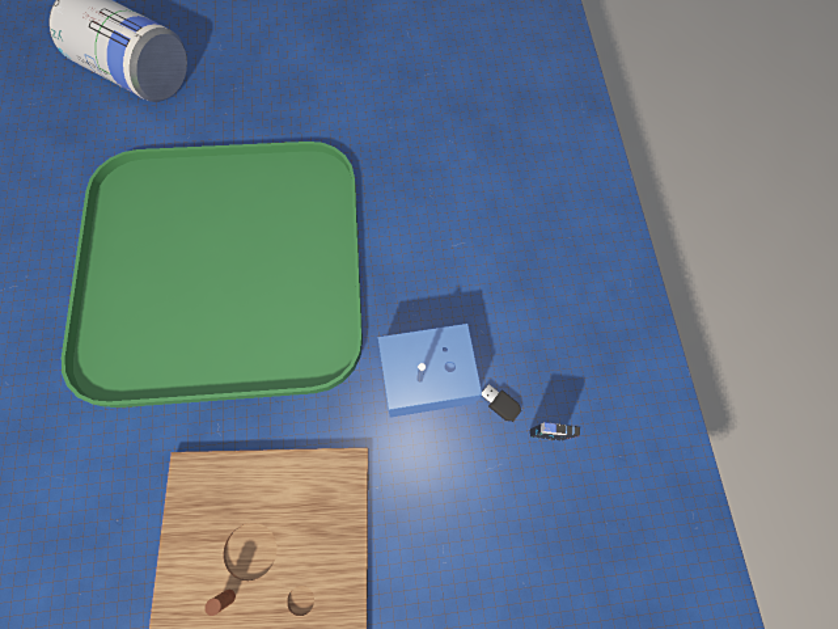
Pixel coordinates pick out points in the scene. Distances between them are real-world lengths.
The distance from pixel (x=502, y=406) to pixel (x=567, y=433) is 6.6 cm.
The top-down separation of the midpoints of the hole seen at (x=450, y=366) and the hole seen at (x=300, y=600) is 21.3 cm.
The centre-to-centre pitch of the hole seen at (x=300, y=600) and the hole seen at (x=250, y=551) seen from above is 5.6 cm.
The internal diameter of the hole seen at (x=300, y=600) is 2.1 cm.
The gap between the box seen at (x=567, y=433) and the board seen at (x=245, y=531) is 14.2 cm.
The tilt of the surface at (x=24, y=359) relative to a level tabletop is 0 deg.
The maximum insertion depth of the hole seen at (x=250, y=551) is 0.6 cm.
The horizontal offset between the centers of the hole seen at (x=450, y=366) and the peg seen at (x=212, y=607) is 24.7 cm.
